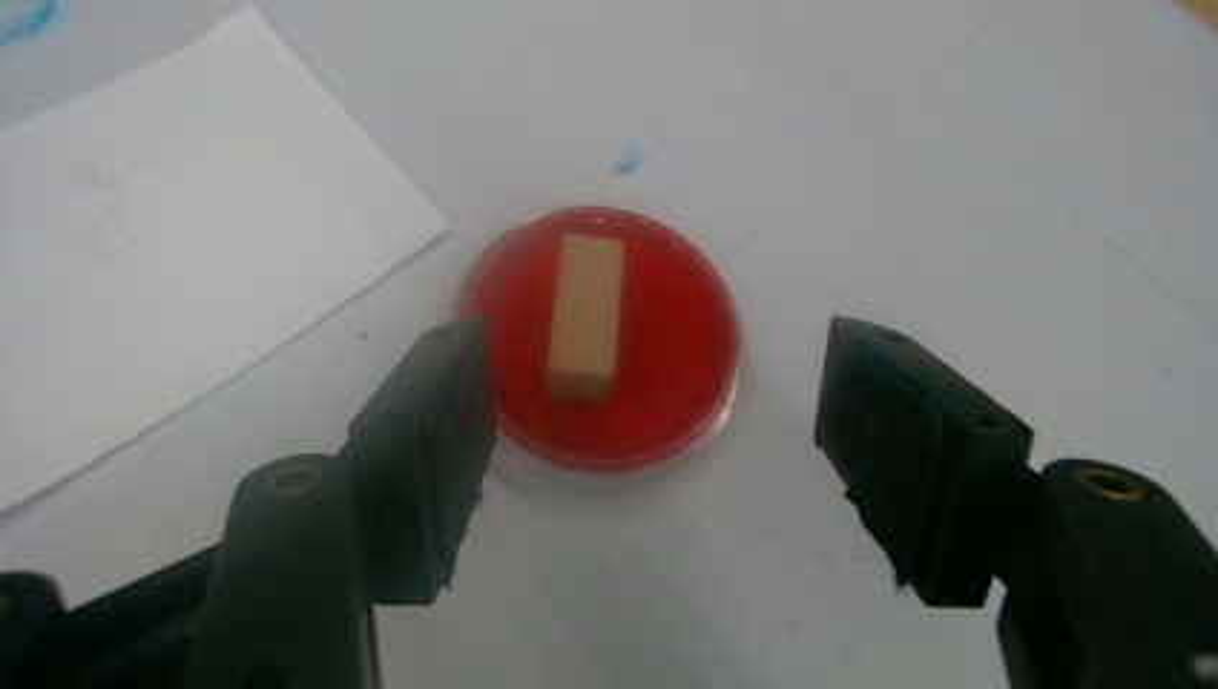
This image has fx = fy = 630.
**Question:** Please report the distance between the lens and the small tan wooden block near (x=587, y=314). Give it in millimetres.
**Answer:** approximately 144 millimetres

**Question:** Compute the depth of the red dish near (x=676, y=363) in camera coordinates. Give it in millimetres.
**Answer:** approximately 169 millimetres

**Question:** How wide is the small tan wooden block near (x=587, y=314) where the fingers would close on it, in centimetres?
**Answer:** approximately 1.6 centimetres

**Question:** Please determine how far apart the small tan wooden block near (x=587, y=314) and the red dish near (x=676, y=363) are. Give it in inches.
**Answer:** approximately 1.4 inches

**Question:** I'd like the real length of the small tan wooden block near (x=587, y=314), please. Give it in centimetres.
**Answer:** approximately 3.9 centimetres

